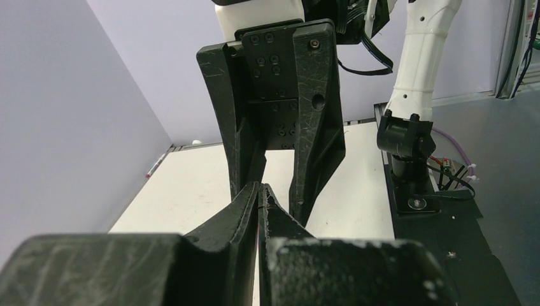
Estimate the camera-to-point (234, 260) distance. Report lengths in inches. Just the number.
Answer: 2.5
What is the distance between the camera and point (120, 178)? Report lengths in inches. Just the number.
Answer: 33.4
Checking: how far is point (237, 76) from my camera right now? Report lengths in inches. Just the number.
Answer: 7.3
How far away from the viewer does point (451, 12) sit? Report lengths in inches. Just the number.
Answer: 15.8
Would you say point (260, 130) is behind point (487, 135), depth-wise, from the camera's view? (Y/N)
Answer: N
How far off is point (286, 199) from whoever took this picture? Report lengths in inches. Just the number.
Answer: 24.5
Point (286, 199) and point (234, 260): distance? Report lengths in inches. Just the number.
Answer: 22.3
